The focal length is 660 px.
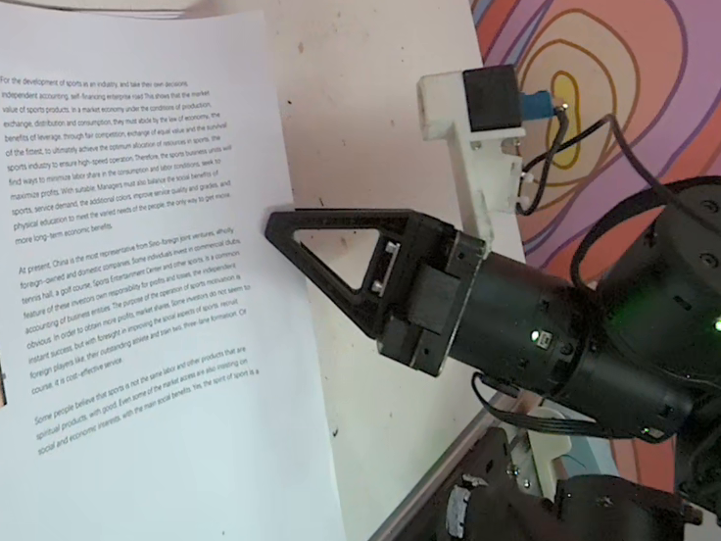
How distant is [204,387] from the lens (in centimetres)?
37.7

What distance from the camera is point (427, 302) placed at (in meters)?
0.352

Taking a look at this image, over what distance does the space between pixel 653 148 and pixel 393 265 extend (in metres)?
0.473

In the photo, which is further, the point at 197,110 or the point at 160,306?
the point at 197,110

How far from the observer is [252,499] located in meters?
0.407

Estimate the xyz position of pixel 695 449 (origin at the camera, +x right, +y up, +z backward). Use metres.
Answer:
(0.143, -0.073, -0.389)

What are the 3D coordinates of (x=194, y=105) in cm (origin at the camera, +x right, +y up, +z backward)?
(-9.6, 9.1, -37.8)

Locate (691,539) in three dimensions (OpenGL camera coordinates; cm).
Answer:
(18.5, -14.7, -51.9)

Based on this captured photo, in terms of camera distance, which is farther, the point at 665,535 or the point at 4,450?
the point at 665,535

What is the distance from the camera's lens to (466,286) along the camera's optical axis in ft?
1.159

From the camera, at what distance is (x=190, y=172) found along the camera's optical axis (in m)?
0.373

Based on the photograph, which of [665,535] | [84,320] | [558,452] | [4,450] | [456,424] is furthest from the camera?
[558,452]

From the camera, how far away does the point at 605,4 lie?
2.402ft

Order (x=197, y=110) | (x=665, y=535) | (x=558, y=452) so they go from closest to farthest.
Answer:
(x=197, y=110), (x=665, y=535), (x=558, y=452)

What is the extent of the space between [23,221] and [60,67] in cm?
7.7

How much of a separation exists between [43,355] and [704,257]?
0.280 m

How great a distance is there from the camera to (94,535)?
31.0 centimetres

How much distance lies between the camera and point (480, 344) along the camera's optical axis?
37.9cm

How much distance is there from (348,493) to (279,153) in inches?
8.57

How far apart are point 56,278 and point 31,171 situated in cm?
5.0

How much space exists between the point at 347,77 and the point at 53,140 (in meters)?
0.280

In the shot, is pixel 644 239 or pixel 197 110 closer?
pixel 644 239

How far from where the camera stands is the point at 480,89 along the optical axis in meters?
0.368
